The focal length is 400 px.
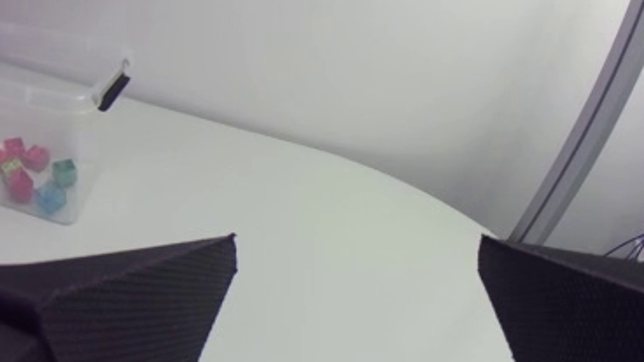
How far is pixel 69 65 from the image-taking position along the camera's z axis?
0.447 m

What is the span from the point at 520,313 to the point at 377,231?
1.804ft

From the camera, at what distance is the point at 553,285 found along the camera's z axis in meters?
0.066

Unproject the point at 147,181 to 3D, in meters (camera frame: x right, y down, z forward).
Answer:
(-0.254, 0.004, 0.542)

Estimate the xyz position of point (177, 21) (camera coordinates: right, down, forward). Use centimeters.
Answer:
(-27.9, -29.2, 67.4)

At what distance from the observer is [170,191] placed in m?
0.542

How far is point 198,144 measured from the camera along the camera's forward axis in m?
0.678

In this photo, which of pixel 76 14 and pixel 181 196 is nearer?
pixel 181 196

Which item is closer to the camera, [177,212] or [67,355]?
[67,355]

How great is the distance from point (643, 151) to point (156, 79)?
1291 millimetres

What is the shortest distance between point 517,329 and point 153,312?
3.06 inches

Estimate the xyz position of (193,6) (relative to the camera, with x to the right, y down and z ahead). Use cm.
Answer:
(-24.5, -31.7, 66.1)

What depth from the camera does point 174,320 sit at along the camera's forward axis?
74mm

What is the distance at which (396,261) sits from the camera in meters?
0.573

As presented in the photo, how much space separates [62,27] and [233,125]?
0.434 metres

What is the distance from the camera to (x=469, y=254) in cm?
64.5

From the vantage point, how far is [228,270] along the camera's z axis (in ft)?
0.333

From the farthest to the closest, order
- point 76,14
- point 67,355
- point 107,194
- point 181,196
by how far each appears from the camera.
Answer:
1. point 76,14
2. point 181,196
3. point 107,194
4. point 67,355

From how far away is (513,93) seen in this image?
31.21 inches

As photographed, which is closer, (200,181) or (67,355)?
(67,355)

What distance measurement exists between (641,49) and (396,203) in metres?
0.529

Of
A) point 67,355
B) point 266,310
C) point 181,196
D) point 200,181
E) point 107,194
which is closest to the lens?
point 67,355

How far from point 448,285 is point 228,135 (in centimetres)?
47.4
